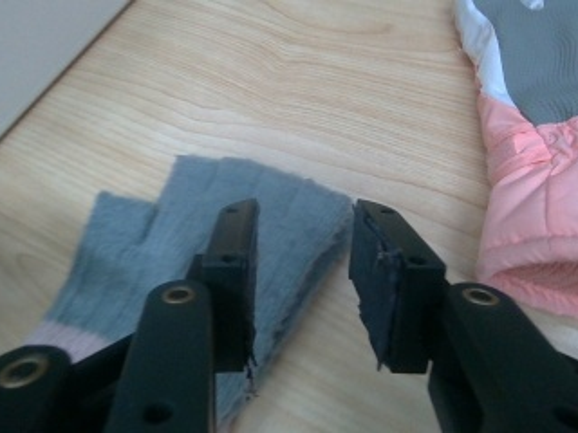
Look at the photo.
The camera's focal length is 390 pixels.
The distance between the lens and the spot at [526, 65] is 6.8 inches.
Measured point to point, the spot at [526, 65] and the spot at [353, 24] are 4.4 inches apart.
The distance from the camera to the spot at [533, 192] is 5.5 inches.
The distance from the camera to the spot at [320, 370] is 6.3 inches.
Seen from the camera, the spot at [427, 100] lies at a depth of 8.4 inches.
